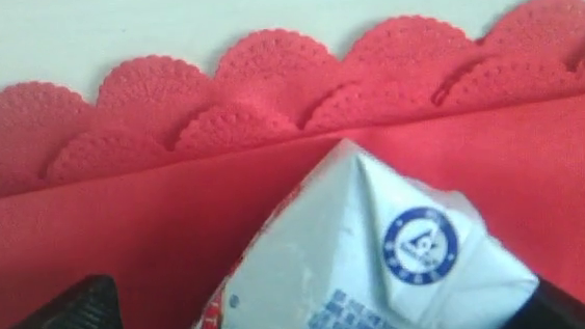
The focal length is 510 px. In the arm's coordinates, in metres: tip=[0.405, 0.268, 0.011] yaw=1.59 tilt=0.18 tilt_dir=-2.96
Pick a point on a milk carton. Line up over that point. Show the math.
Milk carton: pixel (352, 321)
Where the gripper would land: (303, 309)
Offset right in the image ≈ 0.009 m
Offset up in the image ≈ 0.010 m, after correcting for the viewing angle (in raw pixels, the point is below the landing spot)
Image right, in the arm's axes = (cos(yaw), sin(yaw)) = (cos(1.59), sin(1.59)) = (-0.019, 1.000)
Image up, in the arm's axes = (-sin(yaw), cos(yaw)) = (-1.000, -0.019)
Move = offset right * image right + offset up * image up = 0.009 * (-0.019, 1.000) + 0.010 * (-1.000, -0.019) = (-0.010, 0.009) m
New position = tip + move = (0.405, 0.268) + (-0.010, 0.009) = (0.395, 0.277) m
Length of the move = sqrt((-0.010)^2 + 0.009^2) = 0.013 m
Lined up to begin with (within 0.02 m)? 0.013 < 0.02, so yes
